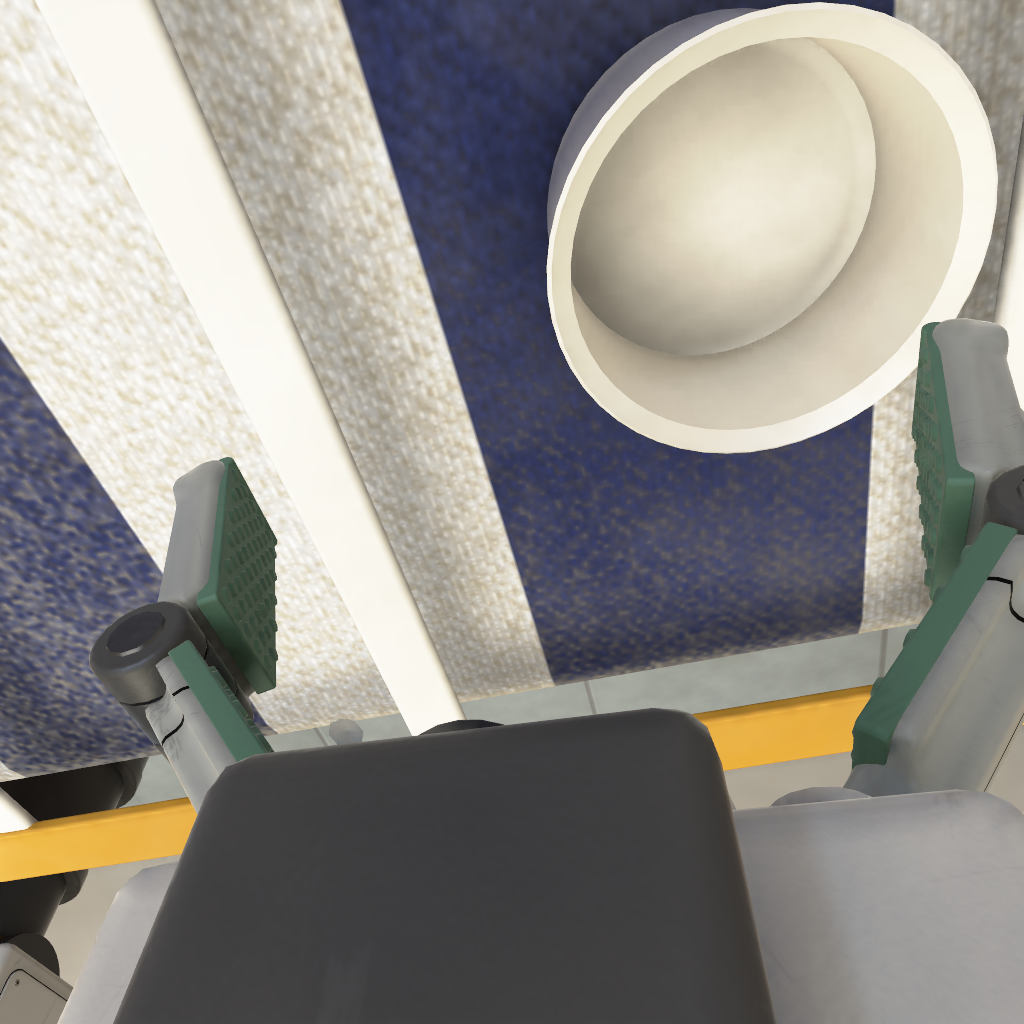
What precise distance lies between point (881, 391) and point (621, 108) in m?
0.102

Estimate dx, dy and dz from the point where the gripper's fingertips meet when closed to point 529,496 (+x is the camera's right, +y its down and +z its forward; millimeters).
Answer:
(-4, 8, 135)

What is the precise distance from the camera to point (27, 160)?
218 mm

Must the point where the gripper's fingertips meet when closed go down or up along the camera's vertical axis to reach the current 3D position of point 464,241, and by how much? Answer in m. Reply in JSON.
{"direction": "up", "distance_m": 0.070}

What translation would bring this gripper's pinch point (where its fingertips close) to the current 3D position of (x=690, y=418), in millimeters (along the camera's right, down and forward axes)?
(41, -12, 56)

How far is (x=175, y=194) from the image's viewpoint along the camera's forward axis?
0.587 ft

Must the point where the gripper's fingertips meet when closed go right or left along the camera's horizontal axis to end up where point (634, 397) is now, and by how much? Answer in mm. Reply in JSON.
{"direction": "right", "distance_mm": 24}

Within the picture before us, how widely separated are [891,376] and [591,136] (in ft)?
0.336

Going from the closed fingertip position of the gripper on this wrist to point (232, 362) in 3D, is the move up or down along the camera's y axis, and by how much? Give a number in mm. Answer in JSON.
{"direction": "up", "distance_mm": 27}

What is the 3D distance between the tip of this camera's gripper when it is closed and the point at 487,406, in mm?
115

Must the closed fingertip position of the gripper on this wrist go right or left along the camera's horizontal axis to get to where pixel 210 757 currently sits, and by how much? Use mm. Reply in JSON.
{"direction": "left", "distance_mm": 49}

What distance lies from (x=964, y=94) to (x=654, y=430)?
0.328 feet

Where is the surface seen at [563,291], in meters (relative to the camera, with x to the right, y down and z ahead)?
(0.013, -0.055, 0.185)

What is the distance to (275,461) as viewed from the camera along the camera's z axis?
0.224 metres

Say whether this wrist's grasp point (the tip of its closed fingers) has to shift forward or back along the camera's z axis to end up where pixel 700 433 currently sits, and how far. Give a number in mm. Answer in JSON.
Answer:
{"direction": "forward", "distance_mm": 53}

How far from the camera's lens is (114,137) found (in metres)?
0.172

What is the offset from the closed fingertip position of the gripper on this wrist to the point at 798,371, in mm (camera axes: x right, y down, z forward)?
(76, -28, 67)

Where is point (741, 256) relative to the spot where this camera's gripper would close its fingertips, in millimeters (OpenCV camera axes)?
(62, -66, 77)

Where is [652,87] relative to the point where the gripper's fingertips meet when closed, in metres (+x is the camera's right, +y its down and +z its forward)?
(0.019, -0.076, 0.001)

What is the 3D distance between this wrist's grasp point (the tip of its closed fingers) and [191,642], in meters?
0.081
